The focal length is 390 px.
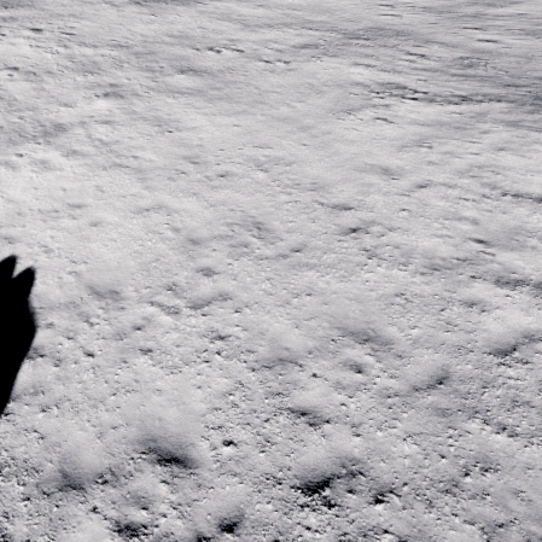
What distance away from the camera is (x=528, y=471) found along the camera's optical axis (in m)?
6.24

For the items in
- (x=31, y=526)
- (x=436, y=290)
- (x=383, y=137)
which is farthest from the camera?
(x=383, y=137)

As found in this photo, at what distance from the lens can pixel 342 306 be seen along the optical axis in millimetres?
8553

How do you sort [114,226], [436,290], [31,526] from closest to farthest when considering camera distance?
[31,526] < [436,290] < [114,226]

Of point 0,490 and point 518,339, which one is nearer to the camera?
point 0,490

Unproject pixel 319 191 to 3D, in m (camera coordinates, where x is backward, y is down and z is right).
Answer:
(-11.41, -2.37, 1.36)

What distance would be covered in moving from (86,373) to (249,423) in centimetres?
343

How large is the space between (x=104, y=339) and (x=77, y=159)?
25.4 ft

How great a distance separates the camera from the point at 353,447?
6.59 metres

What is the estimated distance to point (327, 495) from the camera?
6.12m

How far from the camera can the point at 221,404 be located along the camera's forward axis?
7.13 m

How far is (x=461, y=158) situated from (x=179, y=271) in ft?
29.5

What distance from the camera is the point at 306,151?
42.2 feet

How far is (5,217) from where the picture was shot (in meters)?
10.7

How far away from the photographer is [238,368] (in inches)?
299

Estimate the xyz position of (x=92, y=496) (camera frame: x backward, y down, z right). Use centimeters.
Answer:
(-613, 355, -285)

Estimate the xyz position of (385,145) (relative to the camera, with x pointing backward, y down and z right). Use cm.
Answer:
(-1290, -416, 369)

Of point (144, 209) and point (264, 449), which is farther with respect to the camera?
point (144, 209)

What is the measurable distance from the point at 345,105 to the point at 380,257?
325 inches

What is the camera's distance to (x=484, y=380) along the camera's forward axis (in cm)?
729

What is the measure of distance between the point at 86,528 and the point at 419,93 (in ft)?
55.3

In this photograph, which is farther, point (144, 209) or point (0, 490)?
point (144, 209)

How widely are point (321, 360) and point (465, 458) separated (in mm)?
2556
